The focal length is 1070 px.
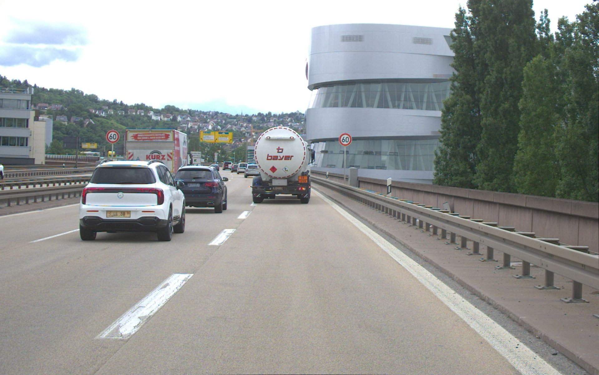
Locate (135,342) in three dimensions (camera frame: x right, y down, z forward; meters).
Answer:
(-1.44, 1.40, 9.49)

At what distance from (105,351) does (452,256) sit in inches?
411

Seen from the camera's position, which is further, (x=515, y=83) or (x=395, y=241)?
(x=515, y=83)

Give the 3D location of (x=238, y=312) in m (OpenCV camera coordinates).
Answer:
(-0.63, 1.37, 11.47)

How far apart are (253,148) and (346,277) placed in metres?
30.8

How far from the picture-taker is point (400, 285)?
565 inches

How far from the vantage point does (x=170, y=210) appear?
2105cm

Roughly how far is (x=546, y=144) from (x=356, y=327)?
171 feet

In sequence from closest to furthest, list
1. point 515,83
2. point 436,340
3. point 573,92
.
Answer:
point 436,340, point 573,92, point 515,83

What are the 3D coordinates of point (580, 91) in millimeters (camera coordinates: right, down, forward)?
(14039, -4531, 52980)

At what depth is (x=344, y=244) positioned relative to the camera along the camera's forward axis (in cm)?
2231

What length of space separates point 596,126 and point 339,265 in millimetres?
35845

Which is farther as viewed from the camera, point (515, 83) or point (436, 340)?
point (515, 83)

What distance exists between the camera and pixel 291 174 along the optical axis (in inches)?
1817

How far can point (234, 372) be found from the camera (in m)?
8.10

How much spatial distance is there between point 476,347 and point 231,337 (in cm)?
220

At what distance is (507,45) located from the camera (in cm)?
7061

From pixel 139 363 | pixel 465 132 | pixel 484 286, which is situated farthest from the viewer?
pixel 465 132

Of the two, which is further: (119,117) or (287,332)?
(119,117)

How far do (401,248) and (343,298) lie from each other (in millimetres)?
8610

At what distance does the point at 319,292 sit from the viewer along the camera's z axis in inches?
527

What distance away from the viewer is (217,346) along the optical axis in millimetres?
9304

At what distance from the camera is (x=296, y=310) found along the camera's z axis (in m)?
11.8
